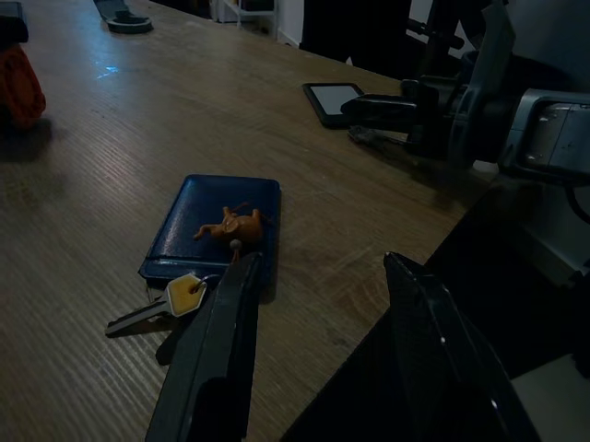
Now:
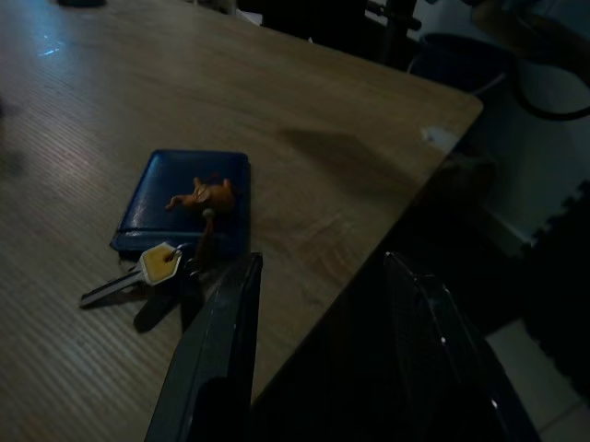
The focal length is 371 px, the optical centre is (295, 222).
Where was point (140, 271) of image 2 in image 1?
[166, 301]
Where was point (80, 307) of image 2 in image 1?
[106, 334]
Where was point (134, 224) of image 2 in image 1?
[163, 251]
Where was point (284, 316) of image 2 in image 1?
[307, 356]
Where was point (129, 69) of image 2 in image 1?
[170, 93]
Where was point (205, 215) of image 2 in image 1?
[232, 245]
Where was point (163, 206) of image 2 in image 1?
[192, 234]
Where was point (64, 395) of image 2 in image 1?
[84, 427]
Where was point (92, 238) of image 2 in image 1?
[123, 264]
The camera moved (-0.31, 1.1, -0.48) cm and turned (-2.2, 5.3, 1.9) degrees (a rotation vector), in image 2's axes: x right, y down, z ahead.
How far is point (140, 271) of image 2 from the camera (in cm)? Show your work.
In image 1: (166, 301)
Lens distortion: small
Corrected for the turn = (166, 301) rotated by (2.2, -5.3, -1.9) degrees = (130, 294)
Parallax in y = 294 - 271 = 23 px
Pixels from centre = 294 - 222 = 72 px
Depth = (focal length * move down - pixels from centre * move ahead) / parallax = (371 * 1.1 - 72 * (-0.48)) / 23 = (408.1 - (-34.56)) / 23 = 442.66 / 23 = 19.2 cm
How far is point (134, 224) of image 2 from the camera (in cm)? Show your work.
In image 1: (163, 251)
Lens distortion: small
Corrected for the turn = (163, 251) rotated by (2.2, -5.3, -1.9) degrees = (124, 243)
Parallax in y = 243 - 224 = 19 px
Pixels from centre = 243 - 222 = 21 px
Depth = (focal length * move down - pixels from centre * move ahead) / parallax = (371 * 1.1 - 21 * (-0.48)) / 19 = (408.1 - (-10.08)) / 19 = 418.18 / 19 = 22.0 cm
